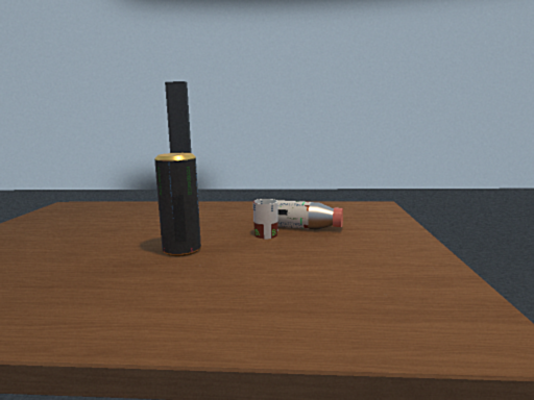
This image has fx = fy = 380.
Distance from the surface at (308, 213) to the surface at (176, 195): 21 cm
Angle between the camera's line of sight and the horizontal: 13 degrees
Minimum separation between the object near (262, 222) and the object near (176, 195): 9 cm
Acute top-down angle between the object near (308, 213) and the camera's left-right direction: 18 degrees
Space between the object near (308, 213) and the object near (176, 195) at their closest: 12 cm
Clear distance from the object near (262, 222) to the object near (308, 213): 1 cm
